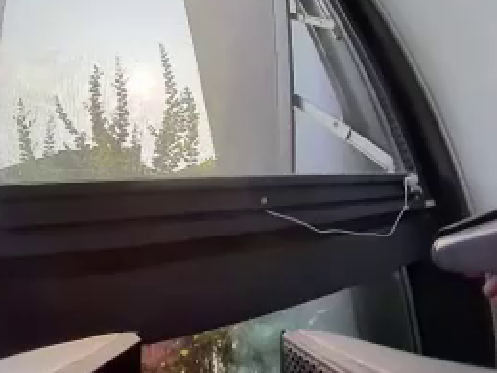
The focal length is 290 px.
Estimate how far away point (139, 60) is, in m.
0.575
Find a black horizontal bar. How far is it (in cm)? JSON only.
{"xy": [146, 214], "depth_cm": 23.2}
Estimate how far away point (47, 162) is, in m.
0.515
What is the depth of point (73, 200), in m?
0.212
